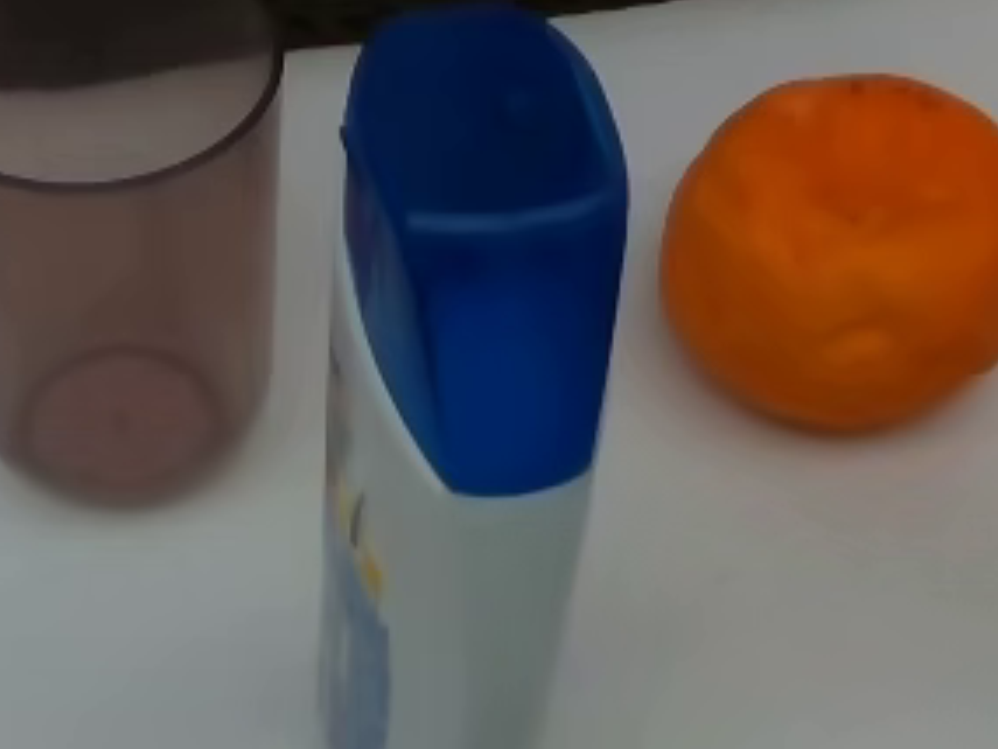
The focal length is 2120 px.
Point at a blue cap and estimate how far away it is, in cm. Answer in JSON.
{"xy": [488, 194], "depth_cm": 25.7}
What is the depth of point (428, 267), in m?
0.256
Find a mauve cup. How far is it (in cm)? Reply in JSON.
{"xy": [82, 78], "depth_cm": 40.9}
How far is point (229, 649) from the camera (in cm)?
41.8
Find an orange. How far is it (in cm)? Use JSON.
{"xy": [852, 243], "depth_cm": 41.0}
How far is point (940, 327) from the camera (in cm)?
41.4
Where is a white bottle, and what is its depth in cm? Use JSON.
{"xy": [481, 264], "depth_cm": 25.5}
